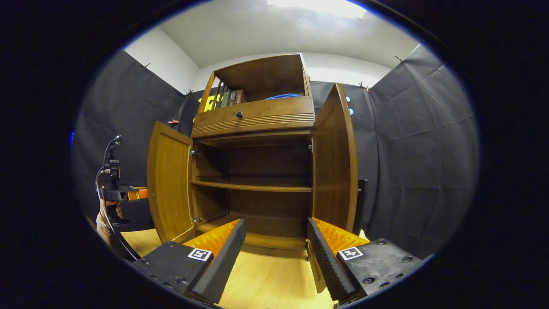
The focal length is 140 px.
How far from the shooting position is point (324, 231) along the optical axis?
10.6 cm

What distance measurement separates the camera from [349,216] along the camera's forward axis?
148 millimetres

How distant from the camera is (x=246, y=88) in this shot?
92.9 cm

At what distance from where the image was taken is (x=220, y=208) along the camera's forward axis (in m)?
0.758

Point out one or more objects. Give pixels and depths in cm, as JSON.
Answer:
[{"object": "small knob", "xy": [239, 115], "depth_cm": 50.4}]

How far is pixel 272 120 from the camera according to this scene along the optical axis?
1.603ft

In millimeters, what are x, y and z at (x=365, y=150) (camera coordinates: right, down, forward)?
(700, -63, 904)

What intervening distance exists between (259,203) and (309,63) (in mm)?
1793

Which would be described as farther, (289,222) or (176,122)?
(176,122)

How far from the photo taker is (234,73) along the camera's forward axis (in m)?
0.746

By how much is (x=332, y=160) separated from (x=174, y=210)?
1.886ft

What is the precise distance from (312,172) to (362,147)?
74.0 cm

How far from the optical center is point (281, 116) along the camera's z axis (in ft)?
1.588

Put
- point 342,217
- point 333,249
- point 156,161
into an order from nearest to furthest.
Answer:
point 333,249
point 342,217
point 156,161

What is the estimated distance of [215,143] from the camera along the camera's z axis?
0.643m

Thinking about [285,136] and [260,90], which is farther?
[260,90]

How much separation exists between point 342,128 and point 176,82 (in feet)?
7.380

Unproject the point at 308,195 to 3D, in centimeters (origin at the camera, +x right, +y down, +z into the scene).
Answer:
(20.4, 26.8, 81.1)
